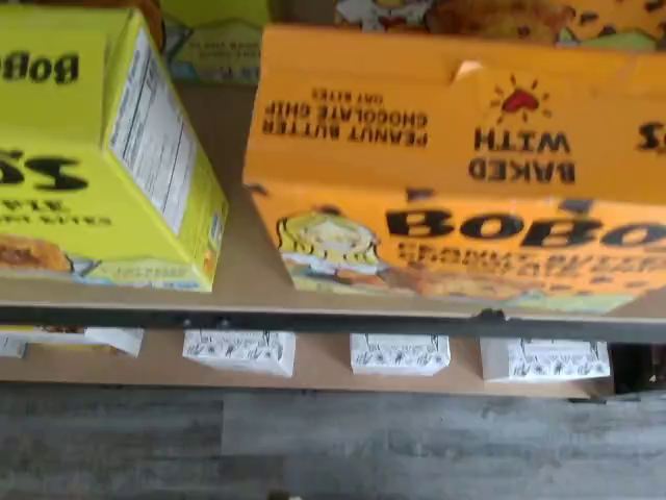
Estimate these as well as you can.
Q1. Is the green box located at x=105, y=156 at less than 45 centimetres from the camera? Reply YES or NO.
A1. YES.

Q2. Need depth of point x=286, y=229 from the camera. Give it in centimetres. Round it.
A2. 21 centimetres.

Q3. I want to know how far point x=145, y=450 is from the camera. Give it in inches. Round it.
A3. 40 inches.

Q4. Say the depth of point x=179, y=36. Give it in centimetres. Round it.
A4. 31 centimetres.

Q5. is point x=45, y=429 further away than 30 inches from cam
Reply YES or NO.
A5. YES.

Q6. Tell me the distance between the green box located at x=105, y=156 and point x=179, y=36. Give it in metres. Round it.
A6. 0.15 metres.

